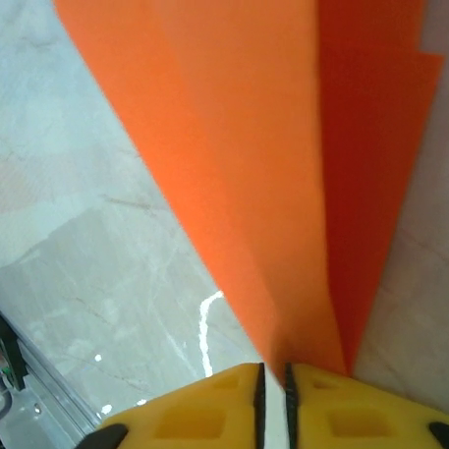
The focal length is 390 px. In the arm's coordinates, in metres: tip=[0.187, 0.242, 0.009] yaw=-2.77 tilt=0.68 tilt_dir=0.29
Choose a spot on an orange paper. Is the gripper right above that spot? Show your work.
Orange paper: pixel (217, 88)
Going straight down, the gripper lands at: (278, 381)
Error right in the image ≈ -0.012 m
Error up in the image ≈ 0.066 m
Image right, in the arm's axes = (cos(yaw), sin(yaw)) = (cos(-2.77), sin(-2.77)) = (-0.932, -0.363)
Image up, in the arm's axes = (-sin(yaw), cos(yaw)) = (0.363, -0.932)
Move = error right * image right + error up * image up = -0.012 * (-0.932, -0.363) + 0.066 * (0.363, -0.932) = (0.035, -0.057) m
Target = tip + move = (0.187, 0.242) + (0.035, -0.057) = (0.222, 0.185) m
Length of the move = sqrt(0.035^2 + (-0.057)^2) = 0.067 m
Lined up (within 0.02 m)? 0.067 >= 0.02, so no
